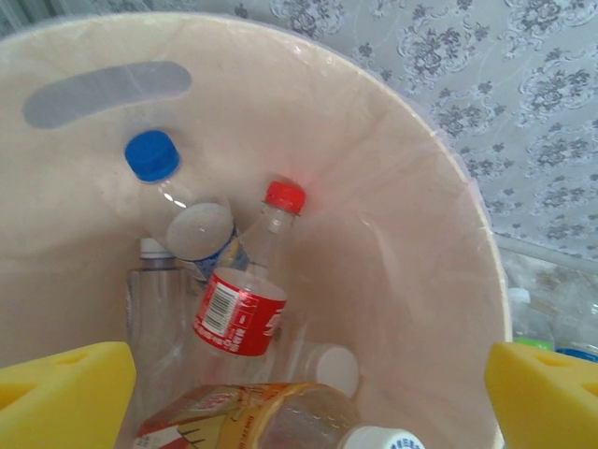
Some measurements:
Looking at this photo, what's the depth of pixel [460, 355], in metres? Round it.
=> Its depth is about 0.16 metres.
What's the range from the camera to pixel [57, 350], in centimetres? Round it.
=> I'd say 26 centimetres.
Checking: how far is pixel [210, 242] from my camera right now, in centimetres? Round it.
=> That's 29 centimetres.
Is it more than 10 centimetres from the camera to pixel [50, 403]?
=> Nope.
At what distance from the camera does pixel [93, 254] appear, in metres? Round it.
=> 0.29 metres, roughly.
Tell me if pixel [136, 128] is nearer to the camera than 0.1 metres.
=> Nope.
